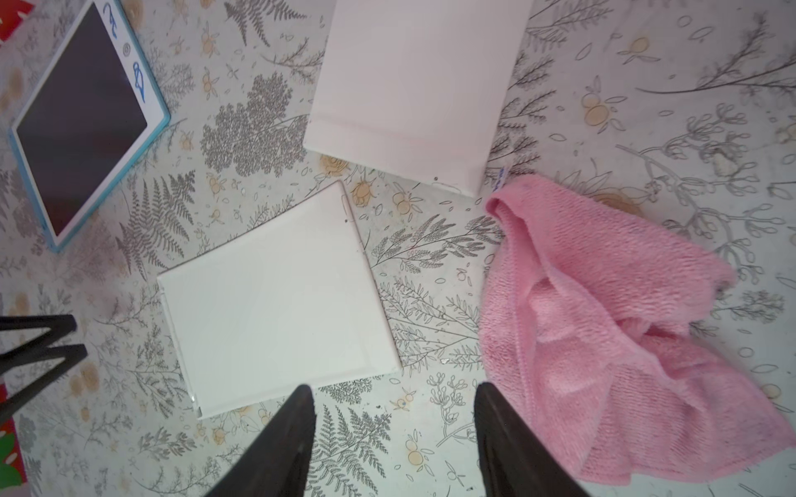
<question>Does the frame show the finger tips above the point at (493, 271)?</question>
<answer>No.</answer>
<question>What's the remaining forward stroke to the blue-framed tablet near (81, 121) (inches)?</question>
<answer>Looking down the gripper's axis, the fingertips are behind the blue-framed tablet near (81, 121) by 9.7 in.</answer>
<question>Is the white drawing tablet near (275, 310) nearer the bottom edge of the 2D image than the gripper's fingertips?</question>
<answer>No.</answer>
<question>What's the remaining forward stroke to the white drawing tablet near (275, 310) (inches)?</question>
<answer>Looking down the gripper's axis, the fingertips are behind the white drawing tablet near (275, 310) by 5.3 in.</answer>
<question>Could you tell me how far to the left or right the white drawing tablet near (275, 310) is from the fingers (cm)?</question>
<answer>Lining my fingers up with the white drawing tablet near (275, 310) takes a sideways move of 10.6 cm left.</answer>
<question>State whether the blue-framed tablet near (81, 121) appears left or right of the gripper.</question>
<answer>Horizontally, the blue-framed tablet near (81, 121) is offset from the gripper to the left.</answer>
